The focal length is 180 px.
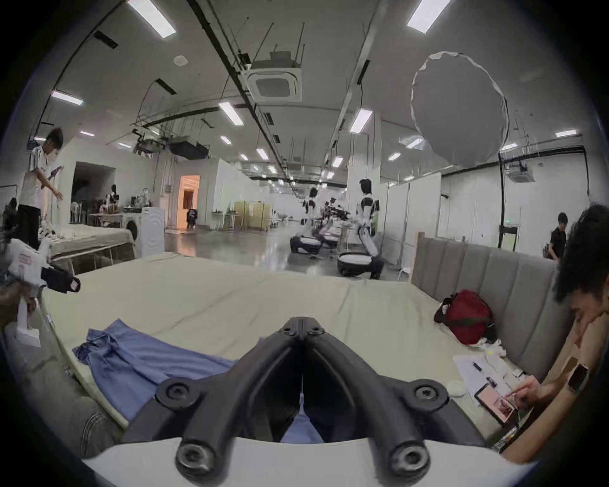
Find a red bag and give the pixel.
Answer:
(467, 314)

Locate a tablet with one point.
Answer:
(495, 404)

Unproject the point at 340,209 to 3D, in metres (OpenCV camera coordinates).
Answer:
(0.510, -0.484, 2.498)

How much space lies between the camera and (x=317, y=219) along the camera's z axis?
13.389 ft

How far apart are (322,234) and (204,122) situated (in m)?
7.453

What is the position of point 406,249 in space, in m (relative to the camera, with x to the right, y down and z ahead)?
(1.917, 0.118, 3.056)

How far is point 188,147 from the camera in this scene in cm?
527.6

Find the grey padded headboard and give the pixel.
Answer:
(487,284)

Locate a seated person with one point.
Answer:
(579,330)

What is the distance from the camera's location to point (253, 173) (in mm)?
8186

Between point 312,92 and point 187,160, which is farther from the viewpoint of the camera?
point 187,160

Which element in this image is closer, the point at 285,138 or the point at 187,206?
the point at 187,206

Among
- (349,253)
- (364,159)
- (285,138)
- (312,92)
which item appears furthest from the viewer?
(285,138)

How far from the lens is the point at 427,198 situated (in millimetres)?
2424

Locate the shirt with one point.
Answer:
(141, 358)

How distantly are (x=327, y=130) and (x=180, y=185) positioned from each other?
6855 millimetres

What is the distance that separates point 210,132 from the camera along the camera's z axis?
6633 millimetres

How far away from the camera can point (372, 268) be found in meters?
2.510

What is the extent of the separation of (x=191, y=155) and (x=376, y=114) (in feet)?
24.460

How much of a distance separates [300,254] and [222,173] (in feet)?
17.464

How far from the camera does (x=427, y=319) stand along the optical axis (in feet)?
2.041

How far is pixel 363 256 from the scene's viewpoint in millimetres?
2640
